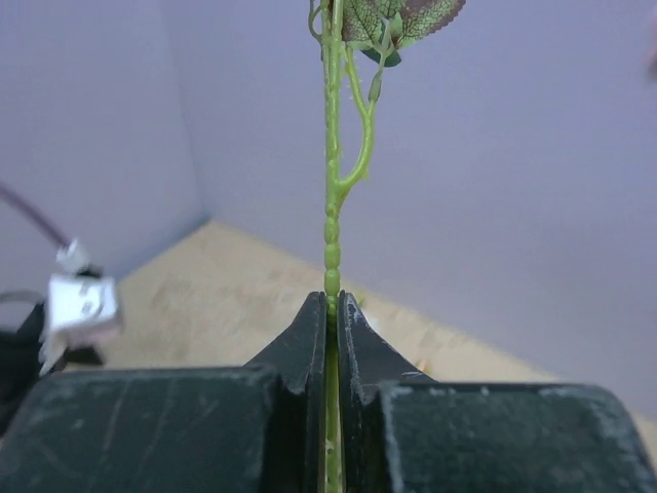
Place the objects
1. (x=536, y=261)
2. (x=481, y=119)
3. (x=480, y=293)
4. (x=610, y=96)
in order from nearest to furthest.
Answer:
(x=610, y=96)
(x=481, y=119)
(x=536, y=261)
(x=480, y=293)

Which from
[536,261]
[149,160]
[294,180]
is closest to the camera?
[536,261]

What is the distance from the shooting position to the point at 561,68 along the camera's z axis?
0.40 metres

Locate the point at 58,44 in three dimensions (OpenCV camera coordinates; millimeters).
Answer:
(-381, -284, 545)

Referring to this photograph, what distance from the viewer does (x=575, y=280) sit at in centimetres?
50.2

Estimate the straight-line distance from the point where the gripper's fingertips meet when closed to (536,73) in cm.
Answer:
39.0

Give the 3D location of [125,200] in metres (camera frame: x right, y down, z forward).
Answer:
(-0.379, -0.093, 0.720)

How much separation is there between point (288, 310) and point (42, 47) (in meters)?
0.51

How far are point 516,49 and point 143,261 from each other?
0.71 m

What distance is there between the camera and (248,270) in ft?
2.47

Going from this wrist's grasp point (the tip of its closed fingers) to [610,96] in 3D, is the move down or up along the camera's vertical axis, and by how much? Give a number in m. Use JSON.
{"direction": "up", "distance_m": 0.170}

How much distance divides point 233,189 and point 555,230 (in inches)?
22.08

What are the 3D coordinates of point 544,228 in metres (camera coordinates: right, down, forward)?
(0.253, -0.030, 0.490)

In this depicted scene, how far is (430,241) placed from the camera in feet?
1.94

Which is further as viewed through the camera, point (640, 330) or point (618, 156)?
point (640, 330)

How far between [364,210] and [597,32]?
0.35 metres

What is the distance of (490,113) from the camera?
0.46m

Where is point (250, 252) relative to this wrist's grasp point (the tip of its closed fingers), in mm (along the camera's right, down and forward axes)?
(-167, -19, 645)

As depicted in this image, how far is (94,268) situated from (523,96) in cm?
45.0

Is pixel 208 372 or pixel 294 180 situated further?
pixel 294 180

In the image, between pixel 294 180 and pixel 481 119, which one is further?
pixel 294 180

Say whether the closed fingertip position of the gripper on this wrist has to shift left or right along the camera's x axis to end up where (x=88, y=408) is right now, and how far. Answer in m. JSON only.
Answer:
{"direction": "left", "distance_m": 0.018}

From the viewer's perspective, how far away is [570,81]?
0.40 m

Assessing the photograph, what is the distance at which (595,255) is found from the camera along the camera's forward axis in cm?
47.1

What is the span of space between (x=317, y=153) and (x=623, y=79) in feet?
1.28

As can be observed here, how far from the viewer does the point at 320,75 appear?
1.808ft

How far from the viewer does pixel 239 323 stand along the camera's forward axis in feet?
2.16
